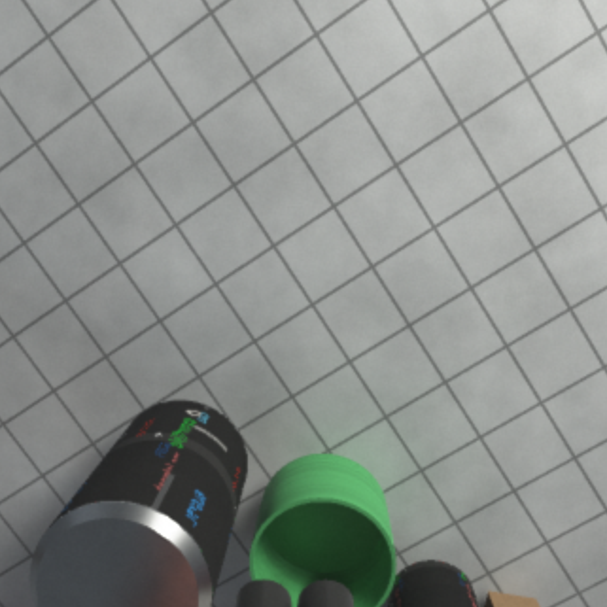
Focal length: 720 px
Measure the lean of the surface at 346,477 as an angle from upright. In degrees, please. 1
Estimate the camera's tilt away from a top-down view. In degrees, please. 11
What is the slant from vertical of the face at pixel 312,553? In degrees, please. 90
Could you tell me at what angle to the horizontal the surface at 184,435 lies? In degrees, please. 90
